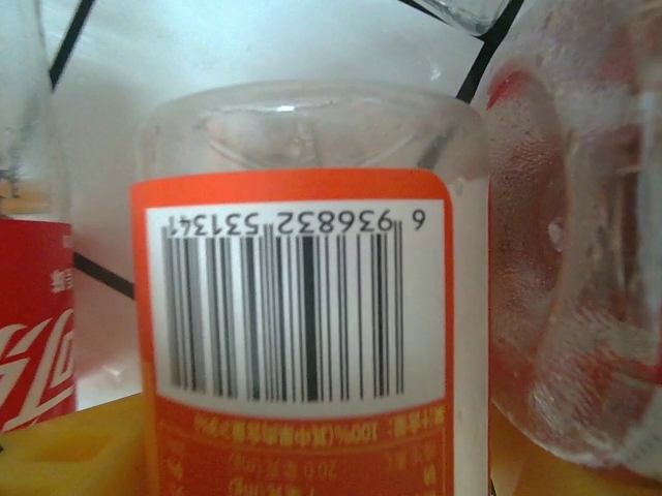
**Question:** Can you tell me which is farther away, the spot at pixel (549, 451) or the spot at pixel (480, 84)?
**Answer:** spot at pixel (480, 84)

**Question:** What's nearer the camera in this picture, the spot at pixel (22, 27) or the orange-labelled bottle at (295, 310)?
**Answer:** orange-labelled bottle at (295, 310)

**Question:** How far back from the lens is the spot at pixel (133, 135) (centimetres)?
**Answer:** 10.8

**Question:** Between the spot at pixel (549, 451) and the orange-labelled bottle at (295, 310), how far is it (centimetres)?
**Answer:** 5.2

